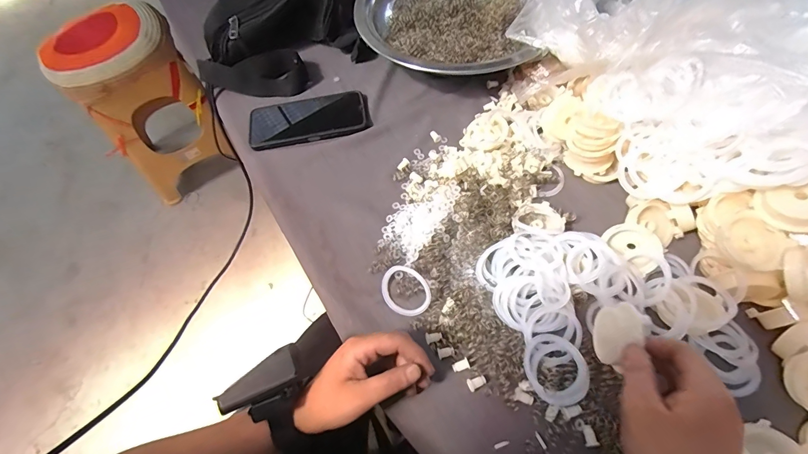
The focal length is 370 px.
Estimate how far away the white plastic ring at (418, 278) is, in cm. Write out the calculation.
Opposite edges: (405, 266), (405, 316)
Physical size across the view ≈ 5.3 cm
Apparent size = 316 - 266 = 50 px
Depth = focal length · physical size / apparent size = 370 · 5.3 / 50 = 39.2 cm
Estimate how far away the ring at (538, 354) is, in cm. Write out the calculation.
Opposite edges: (556, 335), (557, 406)
Physical size across the view ≈ 6.2 cm
Apparent size = √((557 - 556)² + (406 - 335)²) = 71 px
Depth = focal length · physical size / apparent size = 370 · 6.2 / 71 = 32.3 cm
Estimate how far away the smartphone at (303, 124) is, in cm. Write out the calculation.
Opposite edges: (249, 131), (368, 109)
Physical size across the view ≈ 17.1 cm
Apparent size = √((368 - 249)² + (131 - 109)²) = 121 px
Depth = focal length · physical size / apparent size = 370 · 17.1 / 121 = 52.3 cm
